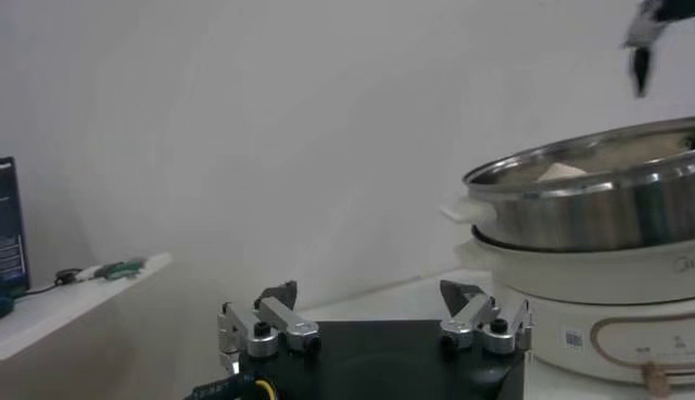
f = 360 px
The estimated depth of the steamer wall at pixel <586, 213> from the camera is 320 mm.
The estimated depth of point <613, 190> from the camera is 304 mm.
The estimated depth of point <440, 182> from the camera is 723 mm.
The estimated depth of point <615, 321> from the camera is 332 mm.
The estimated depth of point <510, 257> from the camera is 391 mm.
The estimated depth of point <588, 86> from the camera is 689 mm.
